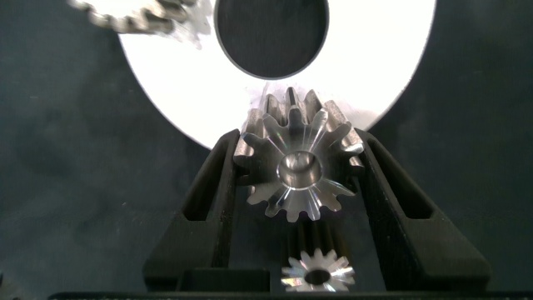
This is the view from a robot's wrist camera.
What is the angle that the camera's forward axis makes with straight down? 23°
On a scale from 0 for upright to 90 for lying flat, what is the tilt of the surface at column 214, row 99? 87°
